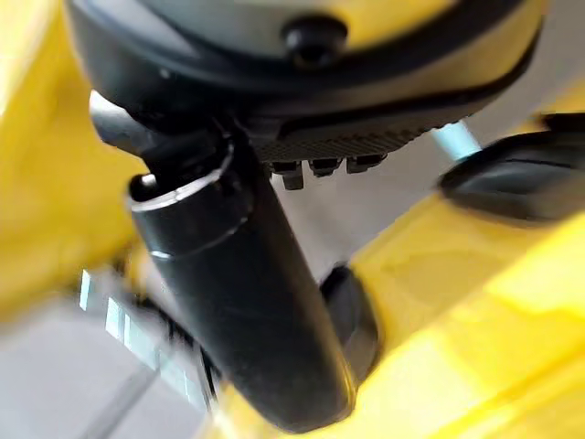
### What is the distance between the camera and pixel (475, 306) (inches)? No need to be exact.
10 inches

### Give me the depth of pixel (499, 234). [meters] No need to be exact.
0.29 meters

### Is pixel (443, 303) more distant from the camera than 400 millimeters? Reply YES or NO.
NO

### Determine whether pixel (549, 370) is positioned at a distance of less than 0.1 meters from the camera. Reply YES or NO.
NO

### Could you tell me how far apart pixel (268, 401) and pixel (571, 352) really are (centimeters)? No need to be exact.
20 centimeters

